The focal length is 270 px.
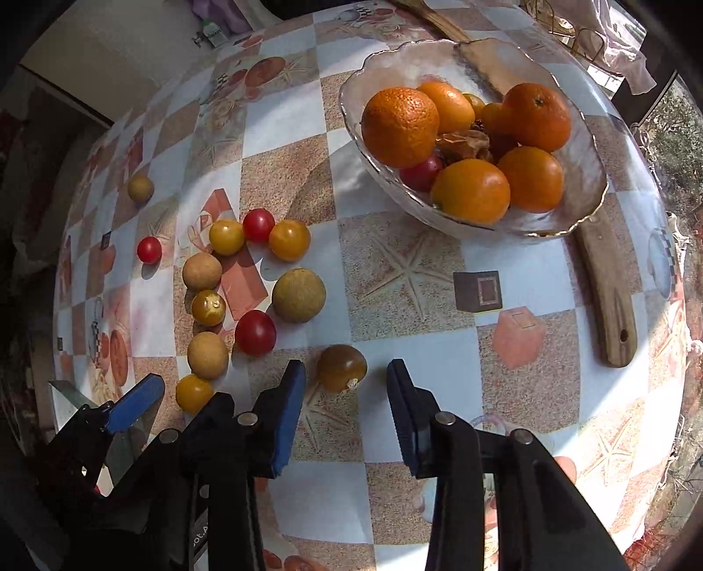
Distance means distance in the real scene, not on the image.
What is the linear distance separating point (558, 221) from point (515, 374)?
0.250 feet

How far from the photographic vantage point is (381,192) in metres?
0.139

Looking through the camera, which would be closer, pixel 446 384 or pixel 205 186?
pixel 446 384

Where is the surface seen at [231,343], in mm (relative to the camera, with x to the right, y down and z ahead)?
(-68, 26, 150)

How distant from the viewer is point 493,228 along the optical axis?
0.076 m

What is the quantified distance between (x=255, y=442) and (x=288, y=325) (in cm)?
7.7

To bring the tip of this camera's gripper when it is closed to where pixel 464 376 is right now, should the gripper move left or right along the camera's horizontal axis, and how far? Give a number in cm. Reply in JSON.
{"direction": "right", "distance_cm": 5.7}

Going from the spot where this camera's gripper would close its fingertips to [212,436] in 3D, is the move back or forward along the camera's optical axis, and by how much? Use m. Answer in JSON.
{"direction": "back", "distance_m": 0.060}

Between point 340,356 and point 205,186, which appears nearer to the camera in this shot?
point 340,356

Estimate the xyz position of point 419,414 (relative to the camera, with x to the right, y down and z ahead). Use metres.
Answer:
(0.025, 0.038, 0.081)

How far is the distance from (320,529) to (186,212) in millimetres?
241

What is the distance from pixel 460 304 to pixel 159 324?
0.201 meters

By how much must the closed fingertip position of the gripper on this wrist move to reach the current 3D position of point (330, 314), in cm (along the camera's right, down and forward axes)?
(-0.8, -2.9, 0.9)

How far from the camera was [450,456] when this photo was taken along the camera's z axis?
0.197ft

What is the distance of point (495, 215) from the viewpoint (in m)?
0.096

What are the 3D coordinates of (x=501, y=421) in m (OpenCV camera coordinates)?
(0.080, 0.062, 0.111)

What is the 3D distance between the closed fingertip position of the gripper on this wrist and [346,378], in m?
0.015

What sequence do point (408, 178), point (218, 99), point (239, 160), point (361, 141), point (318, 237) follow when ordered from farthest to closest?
point (218, 99) > point (239, 160) > point (318, 237) > point (408, 178) > point (361, 141)

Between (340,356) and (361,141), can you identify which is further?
(340,356)

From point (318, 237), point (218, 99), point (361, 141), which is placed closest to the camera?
point (361, 141)

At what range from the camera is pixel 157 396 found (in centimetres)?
15.3

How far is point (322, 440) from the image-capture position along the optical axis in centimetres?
13.2

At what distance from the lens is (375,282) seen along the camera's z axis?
5.28 inches

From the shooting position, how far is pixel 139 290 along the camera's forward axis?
17.8 cm

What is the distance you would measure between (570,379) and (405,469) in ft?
0.335

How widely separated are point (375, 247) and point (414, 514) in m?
0.152

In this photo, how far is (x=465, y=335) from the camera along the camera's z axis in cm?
12.1
